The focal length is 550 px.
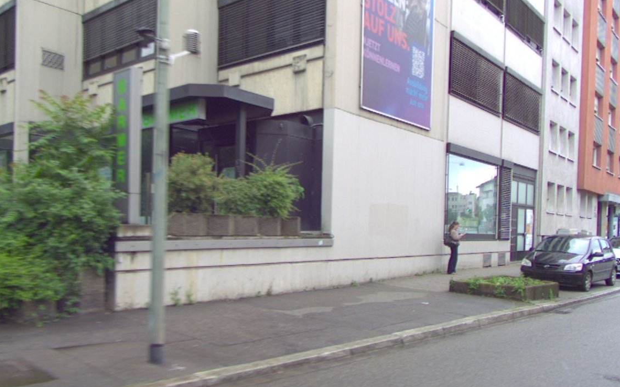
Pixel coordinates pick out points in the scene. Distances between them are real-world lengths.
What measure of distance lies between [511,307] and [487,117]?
11.2 metres

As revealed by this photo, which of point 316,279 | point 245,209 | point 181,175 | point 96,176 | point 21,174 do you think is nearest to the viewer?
point 21,174

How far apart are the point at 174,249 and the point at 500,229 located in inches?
641

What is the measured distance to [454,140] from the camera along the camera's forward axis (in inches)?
730

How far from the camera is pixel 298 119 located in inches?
551

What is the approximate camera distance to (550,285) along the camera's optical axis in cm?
1361

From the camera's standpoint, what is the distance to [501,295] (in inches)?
500

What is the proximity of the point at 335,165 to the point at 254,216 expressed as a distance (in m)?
3.14

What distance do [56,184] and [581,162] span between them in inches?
1163

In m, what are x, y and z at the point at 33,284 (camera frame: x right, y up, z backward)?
(-3.79, -1.19, -6.97)

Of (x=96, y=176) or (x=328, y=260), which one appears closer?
(x=96, y=176)

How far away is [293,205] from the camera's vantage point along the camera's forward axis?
42.4 feet

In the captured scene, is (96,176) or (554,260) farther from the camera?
(554,260)

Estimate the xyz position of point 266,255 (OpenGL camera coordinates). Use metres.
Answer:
(-0.90, -1.21, -11.11)

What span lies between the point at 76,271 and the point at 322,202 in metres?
6.83

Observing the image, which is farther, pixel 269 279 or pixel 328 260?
pixel 328 260

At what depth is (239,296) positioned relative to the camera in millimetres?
10433

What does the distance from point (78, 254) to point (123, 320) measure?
1227mm

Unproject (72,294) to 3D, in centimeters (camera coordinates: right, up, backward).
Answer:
(-346, -141, -751)

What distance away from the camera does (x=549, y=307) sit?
12.2 metres

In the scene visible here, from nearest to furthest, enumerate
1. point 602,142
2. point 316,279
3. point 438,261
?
point 316,279 → point 438,261 → point 602,142

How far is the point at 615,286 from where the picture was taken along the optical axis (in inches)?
662

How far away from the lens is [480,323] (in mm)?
9775
